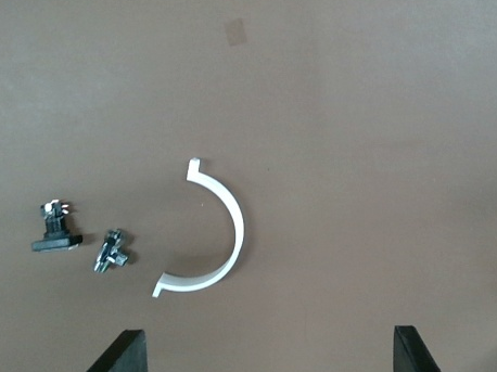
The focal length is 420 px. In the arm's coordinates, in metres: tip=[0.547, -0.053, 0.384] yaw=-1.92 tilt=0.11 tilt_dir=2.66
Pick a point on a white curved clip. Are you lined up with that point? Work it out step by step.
White curved clip: pixel (168, 282)
Spot straight below the gripper: (294, 169)
Error right in the picture ≈ -0.172 m
Error up in the picture ≈ -0.147 m
Picture right, in the arm's axes = (cos(yaw), sin(yaw)) = (cos(-1.92), sin(-1.92)) = (-0.342, -0.940)
Picture up, in the arm's axes = (-sin(yaw), cos(yaw)) = (0.940, -0.342)
Move = error right × picture right + error up × picture up = -0.172 × (-0.342, -0.940) + (-0.147) × (0.940, -0.342) = (-0.079, 0.212) m
Target = tip + move = (0.547, -0.053) + (-0.079, 0.212) = (0.468, 0.159) m
Distance to move = √((-0.079)² + 0.212²) = 0.226 m
Lined up (within 0.02 m)? 0.226 ≥ 0.02, so no
